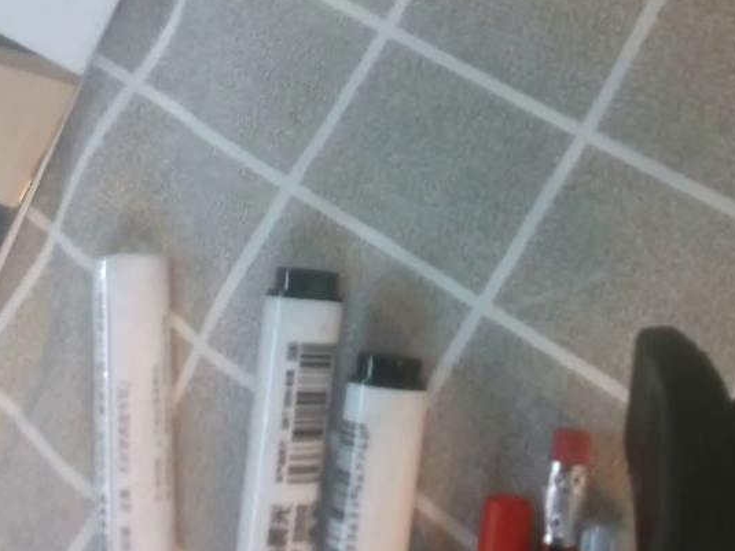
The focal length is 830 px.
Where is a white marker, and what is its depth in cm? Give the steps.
Position in the image: (302, 309)
Opposite edges: (253, 414), (326, 423)
Size in pixels = sqrt((326 - 253)**2 + (423 - 414)**2) = 74 px
Physical size ~ 1.4 cm
Depth = focal length * physical size / size in pixels = 830 * 1.4 / 74 = 15.7 cm
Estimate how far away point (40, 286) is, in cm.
19.0
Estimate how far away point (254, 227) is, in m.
0.177
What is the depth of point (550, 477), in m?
0.151
